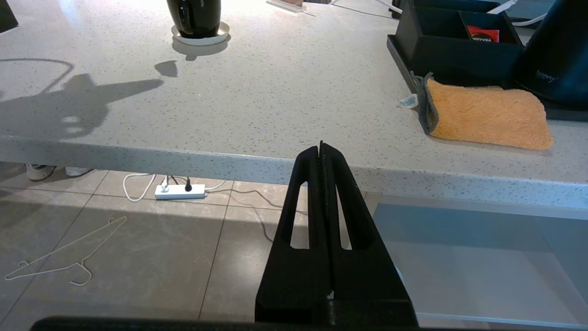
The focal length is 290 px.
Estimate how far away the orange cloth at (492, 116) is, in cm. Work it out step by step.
Real size ≈ 15.1 cm
Edge pixels: (419, 102), (548, 127)
Size in the image = √((548 − 419)² + (127 − 102)²) = 131 px
Distance = focal length × real size ÷ size in the image = 290 × 15.1 ÷ 131 = 33.4 cm
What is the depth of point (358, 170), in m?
0.31
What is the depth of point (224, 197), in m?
1.33
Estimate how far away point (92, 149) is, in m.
0.32
